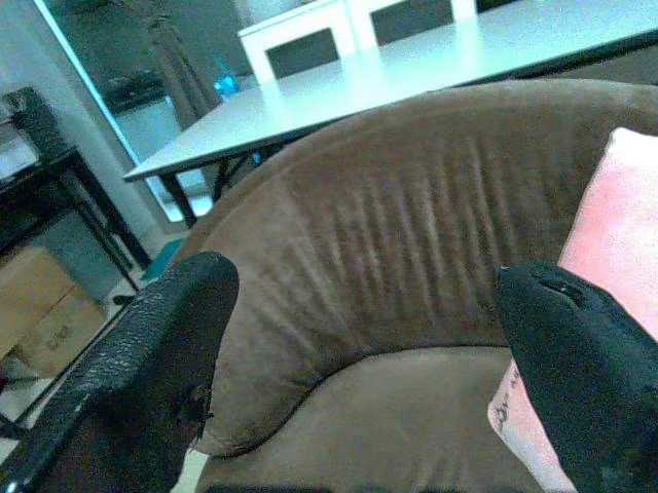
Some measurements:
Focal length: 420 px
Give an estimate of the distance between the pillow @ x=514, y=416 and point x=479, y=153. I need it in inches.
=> 13.4
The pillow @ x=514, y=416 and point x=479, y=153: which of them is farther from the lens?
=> point x=479, y=153
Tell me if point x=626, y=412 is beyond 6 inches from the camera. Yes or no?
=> no
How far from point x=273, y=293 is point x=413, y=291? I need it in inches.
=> 8.5
